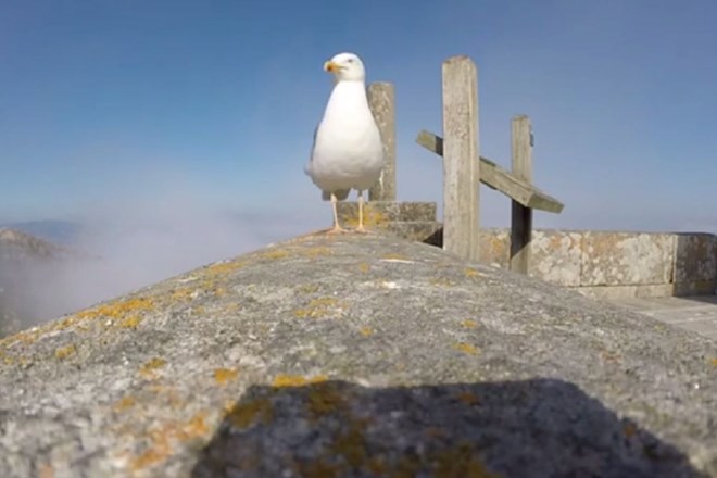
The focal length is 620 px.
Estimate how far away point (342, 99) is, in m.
1.471
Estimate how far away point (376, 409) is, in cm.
58.3
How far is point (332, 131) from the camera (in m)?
1.431
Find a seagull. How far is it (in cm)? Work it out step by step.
Location: (346, 138)
Edges: (343, 231), (348, 53)
Apparent span = √((348 - 343)² + (231 - 53)²) = 178 px
Real span ≈ 42.0 cm
Distance from the camera = focal length · real span / apparent span = 620 · 42.0 / 178 = 146.3 cm
